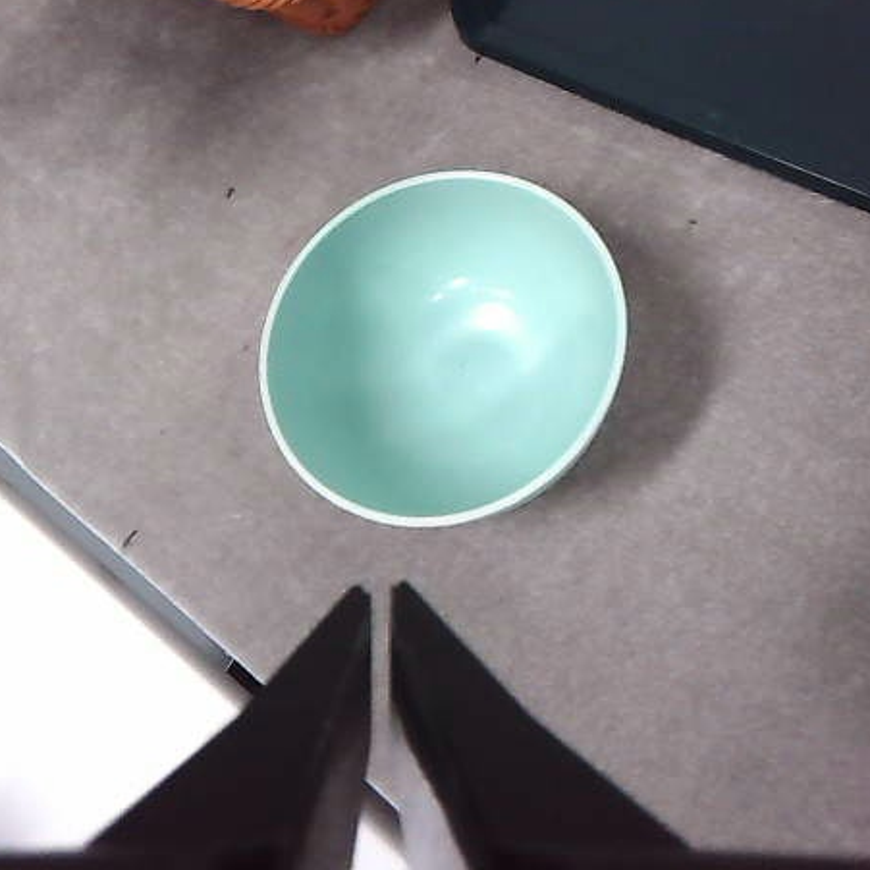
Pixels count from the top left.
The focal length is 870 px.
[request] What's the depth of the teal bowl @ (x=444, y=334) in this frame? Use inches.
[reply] 13.1 in
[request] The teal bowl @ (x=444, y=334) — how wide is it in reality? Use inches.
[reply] 4.8 in
